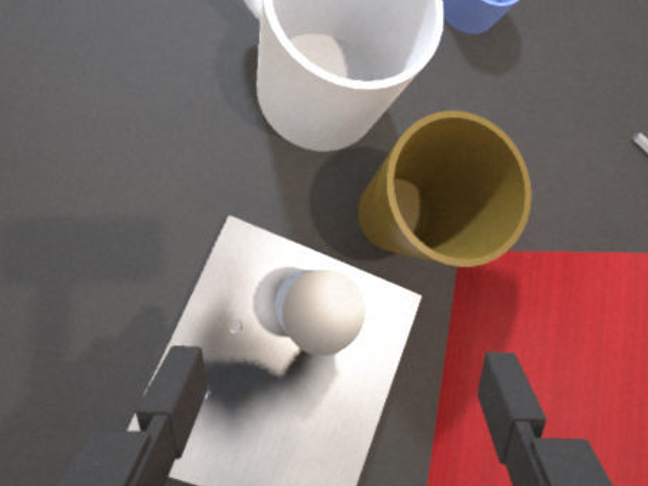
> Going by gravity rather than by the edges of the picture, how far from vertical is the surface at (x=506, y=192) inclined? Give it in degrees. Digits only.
7
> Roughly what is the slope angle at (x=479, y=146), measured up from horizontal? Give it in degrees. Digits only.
83
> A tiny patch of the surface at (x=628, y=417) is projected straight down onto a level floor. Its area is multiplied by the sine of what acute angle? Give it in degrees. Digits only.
16
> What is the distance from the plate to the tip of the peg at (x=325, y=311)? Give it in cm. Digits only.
5
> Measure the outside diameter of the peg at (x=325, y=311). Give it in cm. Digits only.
4
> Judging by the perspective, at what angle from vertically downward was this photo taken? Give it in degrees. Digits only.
11
